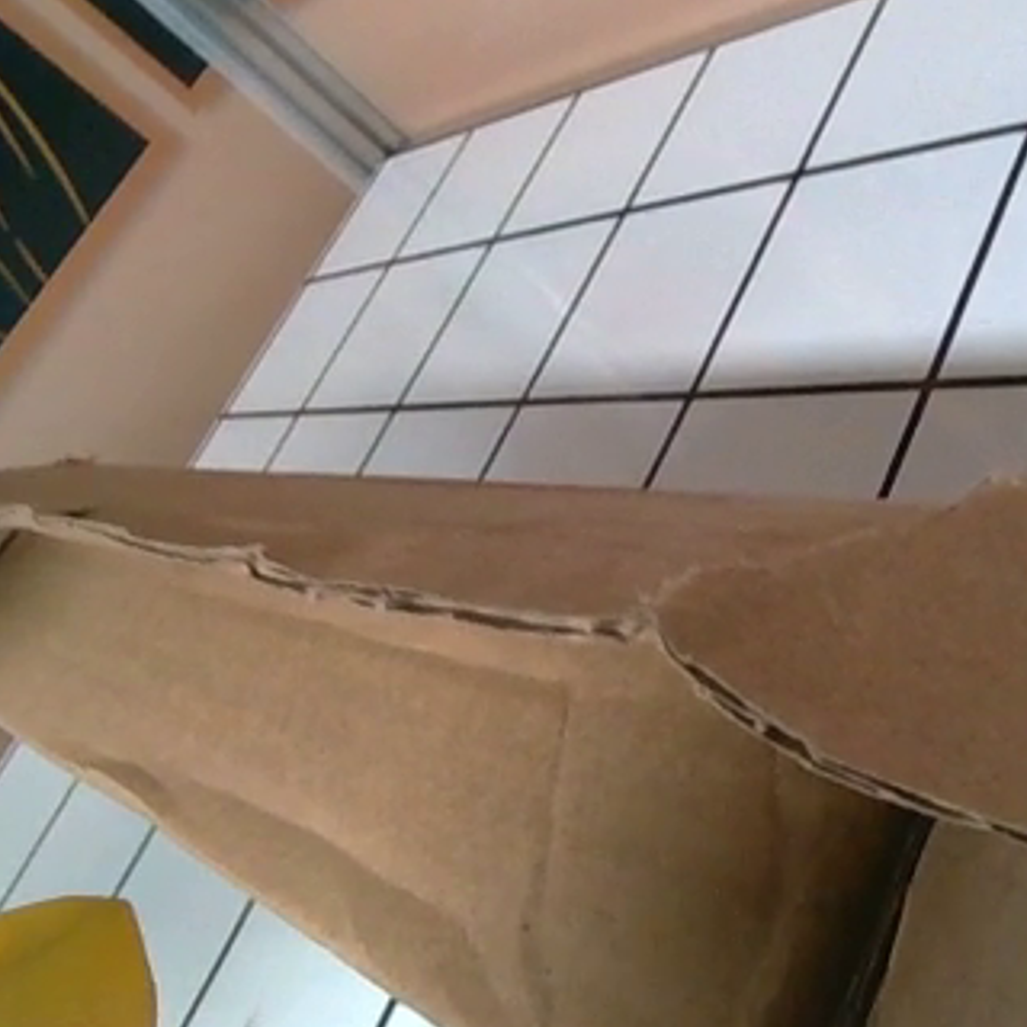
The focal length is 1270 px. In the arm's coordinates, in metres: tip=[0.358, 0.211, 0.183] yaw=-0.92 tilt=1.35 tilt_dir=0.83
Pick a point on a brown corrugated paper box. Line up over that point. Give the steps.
Brown corrugated paper box: pixel (784, 829)
Where the gripper would land: (737, 1006)
Gap right in the image ≈ 0.006 m
Gap up in the image ≈ 0.013 m
Image right, in the arm's axes = (cos(yaw), sin(yaw)) = (cos(-0.92), sin(-0.92)) = (0.606, -0.796)
Image up, in the arm's axes = (-sin(yaw), cos(yaw)) = (0.796, 0.606)
Move = gap right * image right + gap up * image up = 0.006 * (0.606, -0.796) + 0.013 * (0.796, 0.606) = (0.014, 0.003) m
Goal = tip + move = (0.358, 0.211) + (0.014, 0.003) = (0.372, 0.214) m
Distance to move = sqrt(0.014^2 + 0.003^2) = 0.014 m
Lined up before moving (within 0.02 m)? 0.014 < 0.02, so yes
